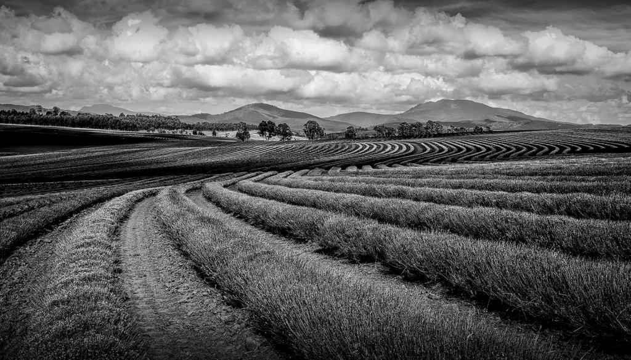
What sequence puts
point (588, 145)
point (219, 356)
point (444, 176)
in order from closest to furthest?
point (219, 356) < point (444, 176) < point (588, 145)

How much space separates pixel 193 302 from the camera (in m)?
5.62

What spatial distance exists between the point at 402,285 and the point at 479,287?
126 centimetres

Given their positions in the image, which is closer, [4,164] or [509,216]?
[509,216]

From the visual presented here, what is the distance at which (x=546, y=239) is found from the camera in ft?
20.7

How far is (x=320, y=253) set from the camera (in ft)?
25.9

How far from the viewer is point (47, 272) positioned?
7027mm

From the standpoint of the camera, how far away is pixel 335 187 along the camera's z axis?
19078 millimetres

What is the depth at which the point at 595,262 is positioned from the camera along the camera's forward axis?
4742mm

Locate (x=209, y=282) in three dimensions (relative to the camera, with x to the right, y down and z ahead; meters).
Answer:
(-2.07, 2.02, 6.37)

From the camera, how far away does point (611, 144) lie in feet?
165

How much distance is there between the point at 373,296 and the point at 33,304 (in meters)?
5.58

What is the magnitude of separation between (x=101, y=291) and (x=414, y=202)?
9.15m

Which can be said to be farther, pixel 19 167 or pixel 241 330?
pixel 19 167

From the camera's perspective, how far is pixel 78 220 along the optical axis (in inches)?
520

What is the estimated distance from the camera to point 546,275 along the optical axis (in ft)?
14.2

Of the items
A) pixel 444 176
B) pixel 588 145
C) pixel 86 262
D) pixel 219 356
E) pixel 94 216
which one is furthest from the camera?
pixel 588 145

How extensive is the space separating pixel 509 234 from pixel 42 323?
825 cm

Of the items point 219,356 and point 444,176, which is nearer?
point 219,356

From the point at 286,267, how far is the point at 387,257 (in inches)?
87.2

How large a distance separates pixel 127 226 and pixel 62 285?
680 cm

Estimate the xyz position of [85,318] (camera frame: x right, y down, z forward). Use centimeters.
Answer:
(-316, 191, 446)

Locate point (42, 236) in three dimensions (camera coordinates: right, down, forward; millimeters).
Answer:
(-8866, 1843, 10555)
